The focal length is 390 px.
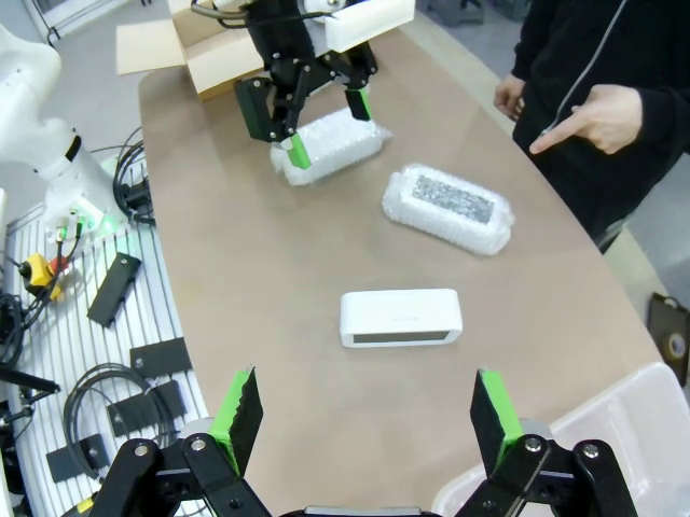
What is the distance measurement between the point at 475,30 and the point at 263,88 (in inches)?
101.95

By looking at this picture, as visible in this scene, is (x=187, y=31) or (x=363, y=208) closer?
(x=363, y=208)

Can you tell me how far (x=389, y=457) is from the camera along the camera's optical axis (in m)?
0.415

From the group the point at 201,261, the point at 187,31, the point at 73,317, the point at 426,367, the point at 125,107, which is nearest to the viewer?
the point at 426,367

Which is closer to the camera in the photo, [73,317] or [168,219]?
[168,219]

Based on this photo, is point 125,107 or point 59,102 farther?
point 59,102

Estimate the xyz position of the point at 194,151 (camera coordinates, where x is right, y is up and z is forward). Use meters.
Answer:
(-0.265, 0.204, 0.633)

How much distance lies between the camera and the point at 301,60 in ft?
0.987

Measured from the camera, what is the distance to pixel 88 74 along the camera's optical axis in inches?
88.90

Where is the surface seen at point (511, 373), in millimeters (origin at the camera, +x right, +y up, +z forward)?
(209, -133, 449)

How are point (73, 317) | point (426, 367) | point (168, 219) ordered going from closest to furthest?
point (426, 367) → point (168, 219) → point (73, 317)

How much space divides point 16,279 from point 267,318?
0.727m

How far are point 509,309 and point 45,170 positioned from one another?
844 mm

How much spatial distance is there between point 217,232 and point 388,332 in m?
0.303

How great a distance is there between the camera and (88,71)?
2280 mm

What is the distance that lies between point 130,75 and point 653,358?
2953 mm

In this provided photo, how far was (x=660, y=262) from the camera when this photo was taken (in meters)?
1.473

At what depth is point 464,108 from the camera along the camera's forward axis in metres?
0.650

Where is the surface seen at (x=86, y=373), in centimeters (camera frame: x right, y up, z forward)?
(-47.0, -19.3, 58.4)

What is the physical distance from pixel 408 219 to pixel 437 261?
69 mm

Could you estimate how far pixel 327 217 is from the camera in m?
0.559

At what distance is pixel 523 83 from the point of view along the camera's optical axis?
712 mm

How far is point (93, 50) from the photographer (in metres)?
2.441
